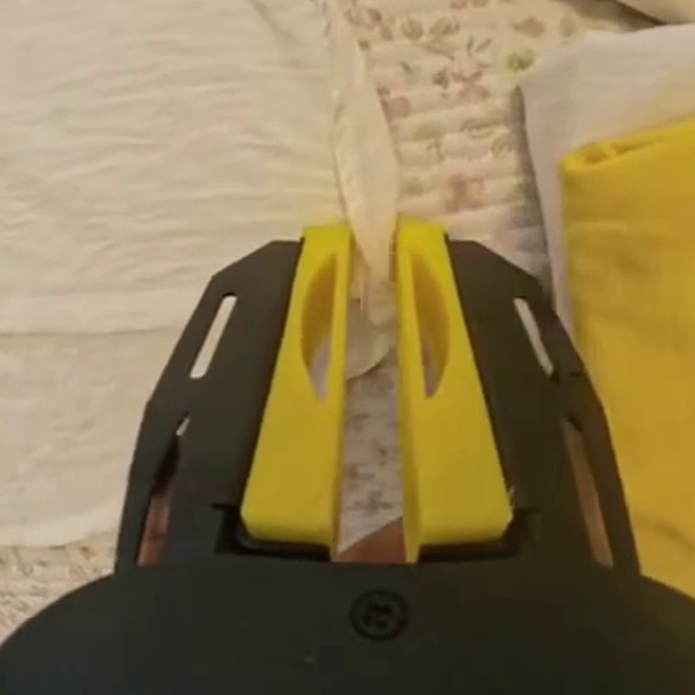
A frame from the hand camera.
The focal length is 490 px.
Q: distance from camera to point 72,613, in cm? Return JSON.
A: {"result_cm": 5.2}
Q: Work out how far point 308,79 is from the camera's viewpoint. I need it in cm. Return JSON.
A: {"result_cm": 15.5}
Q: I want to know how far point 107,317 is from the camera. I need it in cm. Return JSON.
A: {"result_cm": 17.8}
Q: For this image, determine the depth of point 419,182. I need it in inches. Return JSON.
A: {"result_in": 6.5}
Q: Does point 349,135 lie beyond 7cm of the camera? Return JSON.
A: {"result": true}
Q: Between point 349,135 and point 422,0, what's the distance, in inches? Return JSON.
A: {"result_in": 2.5}
